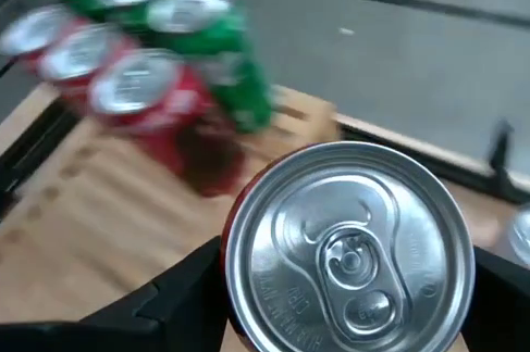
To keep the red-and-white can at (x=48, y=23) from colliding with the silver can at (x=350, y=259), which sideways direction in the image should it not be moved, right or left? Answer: right
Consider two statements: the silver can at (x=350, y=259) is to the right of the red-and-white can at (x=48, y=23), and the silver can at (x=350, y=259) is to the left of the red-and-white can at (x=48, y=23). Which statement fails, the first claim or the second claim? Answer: the second claim
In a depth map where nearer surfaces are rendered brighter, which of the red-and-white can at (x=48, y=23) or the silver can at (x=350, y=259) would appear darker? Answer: the red-and-white can
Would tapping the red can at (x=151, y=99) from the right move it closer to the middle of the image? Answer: no
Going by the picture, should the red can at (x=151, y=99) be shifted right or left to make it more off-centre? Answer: left
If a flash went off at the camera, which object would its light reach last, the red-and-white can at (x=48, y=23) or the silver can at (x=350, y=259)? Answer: the red-and-white can
